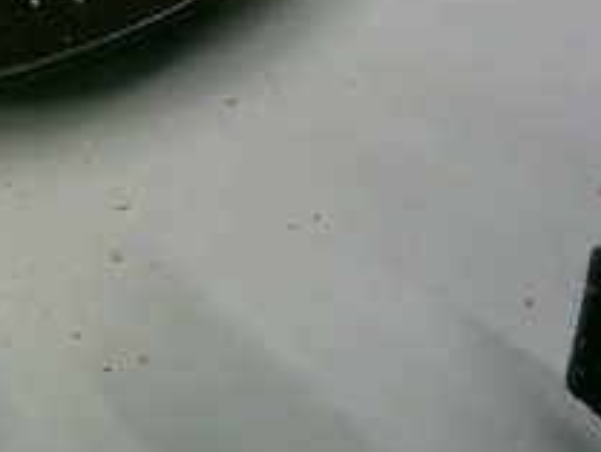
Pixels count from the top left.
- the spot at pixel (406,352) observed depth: 0.120 metres
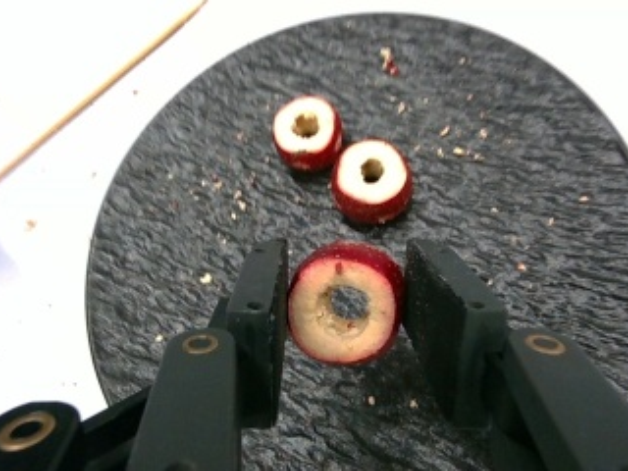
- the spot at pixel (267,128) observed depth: 0.195 metres
